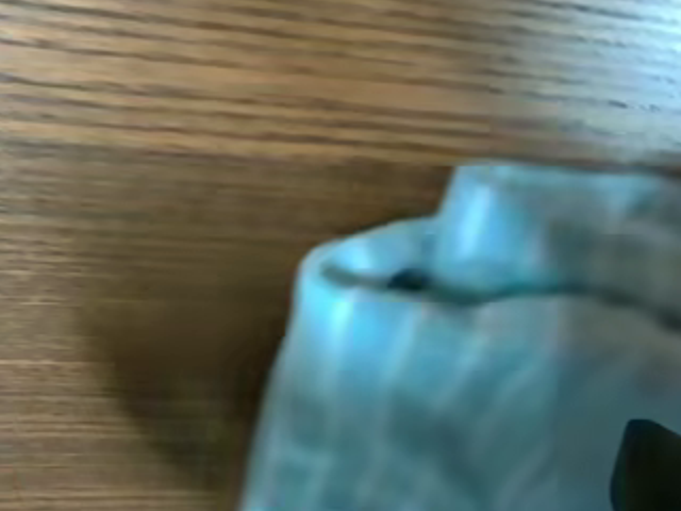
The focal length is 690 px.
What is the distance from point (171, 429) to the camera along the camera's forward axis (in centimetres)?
14.4

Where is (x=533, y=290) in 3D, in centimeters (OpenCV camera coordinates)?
(3.8, 0.7, 14.1)

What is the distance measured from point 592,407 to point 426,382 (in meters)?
0.035

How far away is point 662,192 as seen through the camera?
14.0cm

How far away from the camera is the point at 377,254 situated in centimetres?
13.3

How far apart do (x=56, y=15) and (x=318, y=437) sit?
3.88 inches

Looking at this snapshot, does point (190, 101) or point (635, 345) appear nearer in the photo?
point (190, 101)

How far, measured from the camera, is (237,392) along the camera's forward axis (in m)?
0.143

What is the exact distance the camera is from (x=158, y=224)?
0.122m

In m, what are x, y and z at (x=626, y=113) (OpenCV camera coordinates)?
(0.053, -0.026, 0.131)

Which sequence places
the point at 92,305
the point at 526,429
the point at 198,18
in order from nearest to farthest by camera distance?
the point at 198,18 < the point at 92,305 < the point at 526,429

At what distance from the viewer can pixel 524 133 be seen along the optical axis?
0.128m

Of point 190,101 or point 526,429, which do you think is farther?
point 526,429

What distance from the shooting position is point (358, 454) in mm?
154

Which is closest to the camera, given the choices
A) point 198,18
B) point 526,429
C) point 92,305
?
point 198,18

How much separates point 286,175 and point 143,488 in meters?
0.078

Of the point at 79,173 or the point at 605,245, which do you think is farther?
the point at 605,245

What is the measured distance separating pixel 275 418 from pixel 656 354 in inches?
3.14

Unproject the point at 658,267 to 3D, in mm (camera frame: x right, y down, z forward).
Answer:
(64, 2, 146)

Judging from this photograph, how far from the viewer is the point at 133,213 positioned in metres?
0.120

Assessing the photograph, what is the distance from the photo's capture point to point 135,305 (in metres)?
0.129
